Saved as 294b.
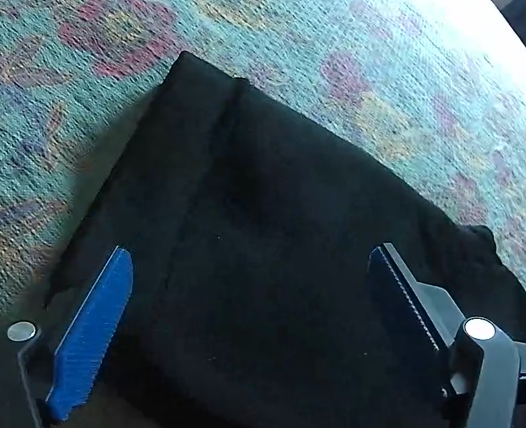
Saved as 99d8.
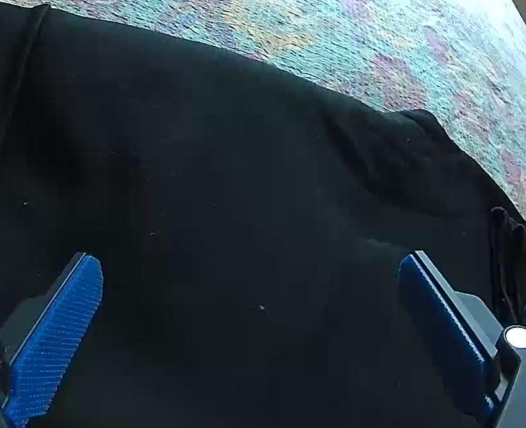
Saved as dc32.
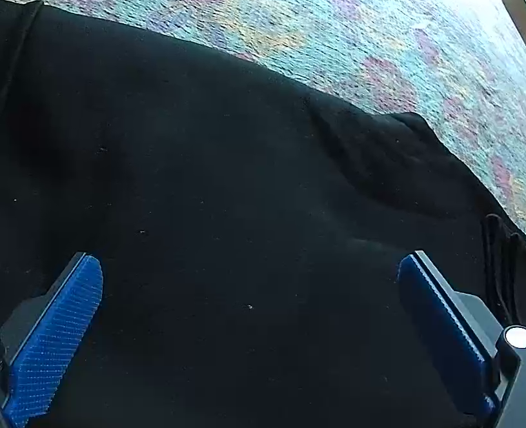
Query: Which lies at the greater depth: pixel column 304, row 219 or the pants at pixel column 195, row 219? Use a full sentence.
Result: Between pixel column 304, row 219 and the pants at pixel column 195, row 219, the one lying at greater depth is pixel column 304, row 219.
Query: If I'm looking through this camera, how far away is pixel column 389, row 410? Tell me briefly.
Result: The depth of pixel column 389, row 410 is 183 mm.
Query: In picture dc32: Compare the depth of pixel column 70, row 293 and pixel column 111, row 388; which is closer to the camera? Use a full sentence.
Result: Between pixel column 70, row 293 and pixel column 111, row 388, the one closer to the camera is pixel column 70, row 293.
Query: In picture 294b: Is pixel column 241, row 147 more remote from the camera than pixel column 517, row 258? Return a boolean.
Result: False
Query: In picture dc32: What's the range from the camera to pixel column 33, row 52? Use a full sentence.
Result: Measured from the camera, pixel column 33, row 52 is 132 mm away.
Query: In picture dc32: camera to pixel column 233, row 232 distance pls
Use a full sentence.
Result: Looking through the camera, pixel column 233, row 232 is about 167 mm away.
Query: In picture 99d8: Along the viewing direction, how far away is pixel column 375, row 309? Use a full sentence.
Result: Pixel column 375, row 309 lies at roughly 197 mm from the camera.
